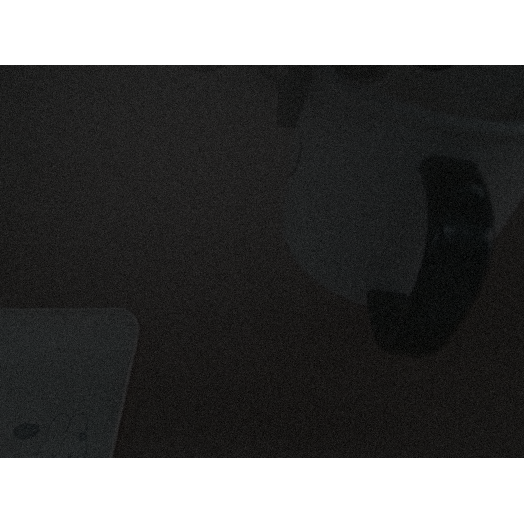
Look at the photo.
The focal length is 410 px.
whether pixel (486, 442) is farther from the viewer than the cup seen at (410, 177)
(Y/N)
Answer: Y
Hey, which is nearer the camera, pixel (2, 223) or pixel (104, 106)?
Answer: pixel (2, 223)
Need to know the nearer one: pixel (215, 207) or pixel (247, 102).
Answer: pixel (215, 207)
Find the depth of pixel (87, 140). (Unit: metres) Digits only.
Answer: 0.706
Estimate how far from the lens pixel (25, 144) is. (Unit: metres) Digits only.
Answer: 0.716
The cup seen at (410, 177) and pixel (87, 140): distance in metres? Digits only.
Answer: 0.702
